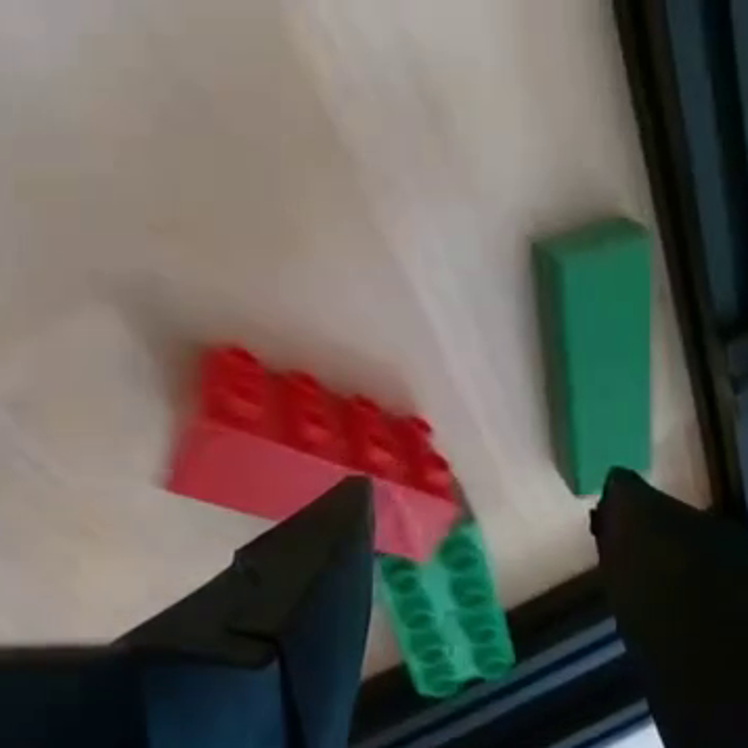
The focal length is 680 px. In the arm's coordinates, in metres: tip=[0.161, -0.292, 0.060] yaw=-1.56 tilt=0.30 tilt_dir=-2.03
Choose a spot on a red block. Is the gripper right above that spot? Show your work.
Red block: pixel (302, 438)
Where the gripper would land: (390, 335)
Offset right in the picture: about -0.025 m
Offset up in the picture: about -0.010 m
Picture right, in the arm's axes = (cos(yaw), sin(yaw)) = (cos(-1.56), sin(-1.56)) = (0.011, -1.000)
Picture up, in the arm's axes = (-sin(yaw), cos(yaw)) = (1.000, 0.011)
Move = offset right * picture right + offset up * picture up = -0.025 * (0.011, -1.000) + (-0.010) * (1.000, 0.011) = (-0.010, 0.025) m
Target = tip + move = (0.161, -0.292) + (-0.010, 0.025) = (0.151, -0.267) m
Distance to move = sqrt((-0.010)^2 + 0.025^2) = 0.027 m
Lined up (within 0.02 m)? 0.027 >= 0.02, so no
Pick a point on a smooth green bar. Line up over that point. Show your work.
Smooth green bar: pixel (598, 350)
Where the gripper would land: (390, 335)
Offset right in the picture: about 0.048 m
Offset up in the picture: about -0.004 m
Picture right, in the arm's axes = (cos(yaw), sin(yaw)) = (cos(-1.56), sin(-1.56)) = (0.011, -1.000)
Picture up, in the arm's axes = (-sin(yaw), cos(yaw)) = (1.000, 0.011)
Move = offset right * picture right + offset up * picture up = 0.048 * (0.011, -1.000) + (-0.004) * (1.000, 0.011) = (-0.003, -0.048) m
Target = tip + move = (0.161, -0.292) + (-0.003, -0.048) = (0.158, -0.340) m
Distance to move = sqrt((-0.003)^2 + (-0.048)^2) = 0.048 m
Lined up before moving (within 0.02 m)? 0.048 >= 0.02, so no
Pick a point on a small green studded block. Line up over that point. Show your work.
Small green studded block: pixel (447, 604)
Where the gripper would land: (390, 335)
Offset right in the picture: about 0.011 m
Offset up in the picture: about -0.077 m
Picture right, in the arm's axes = (cos(yaw), sin(yaw)) = (cos(-1.56), sin(-1.56)) = (0.011, -1.000)
Picture up, in the arm's axes = (-sin(yaw), cos(yaw)) = (1.000, 0.011)
Move = offset right * picture right + offset up * picture up = 0.011 * (0.011, -1.000) + (-0.077) * (1.000, 0.011) = (-0.077, -0.012) m
Target = tip + move = (0.161, -0.292) + (-0.077, -0.012) = (0.084, -0.304) m
Distance to move = sqrt((-0.077)^2 + (-0.012)^2) = 0.078 m
Lined up before moving (within 0.02 m)? 0.078 >= 0.02, so no
